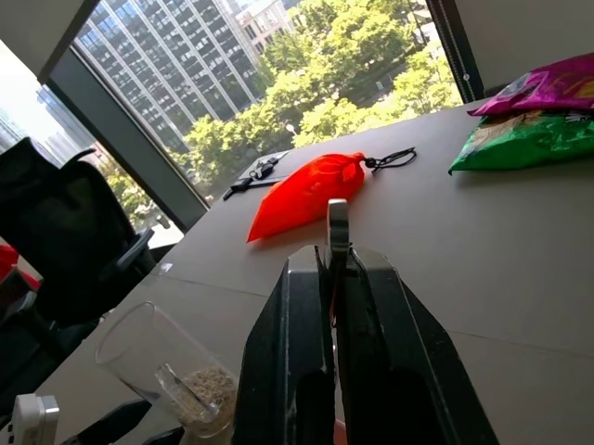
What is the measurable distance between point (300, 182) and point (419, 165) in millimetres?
165

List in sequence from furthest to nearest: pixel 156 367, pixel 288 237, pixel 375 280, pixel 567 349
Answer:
pixel 288 237, pixel 156 367, pixel 567 349, pixel 375 280

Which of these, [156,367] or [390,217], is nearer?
[156,367]

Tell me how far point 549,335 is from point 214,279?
41.9cm

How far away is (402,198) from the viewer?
0.454 meters

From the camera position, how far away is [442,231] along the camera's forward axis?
37.5 centimetres

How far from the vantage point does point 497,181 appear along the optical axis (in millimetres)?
390

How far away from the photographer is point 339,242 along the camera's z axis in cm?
8.1

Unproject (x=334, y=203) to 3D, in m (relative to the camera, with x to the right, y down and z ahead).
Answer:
(0.009, -0.006, 0.087)

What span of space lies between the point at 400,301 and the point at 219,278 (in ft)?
1.632

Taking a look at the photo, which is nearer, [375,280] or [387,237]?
[375,280]

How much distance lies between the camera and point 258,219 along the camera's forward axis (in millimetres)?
568

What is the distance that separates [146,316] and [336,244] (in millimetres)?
278

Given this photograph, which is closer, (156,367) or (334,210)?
(334,210)

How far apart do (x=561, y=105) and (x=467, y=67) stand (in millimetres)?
368

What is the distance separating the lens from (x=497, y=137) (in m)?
0.391

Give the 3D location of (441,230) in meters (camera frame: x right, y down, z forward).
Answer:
(0.149, 0.002, 0.377)

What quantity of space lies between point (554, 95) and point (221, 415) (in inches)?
17.64

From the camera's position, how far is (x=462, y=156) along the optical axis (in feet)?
1.368

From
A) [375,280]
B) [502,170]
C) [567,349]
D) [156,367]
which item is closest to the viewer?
[375,280]

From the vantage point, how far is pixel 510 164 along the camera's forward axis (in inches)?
14.97

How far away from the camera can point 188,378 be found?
320mm

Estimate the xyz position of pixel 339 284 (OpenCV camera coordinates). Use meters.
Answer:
(0.009, 0.012, 0.079)
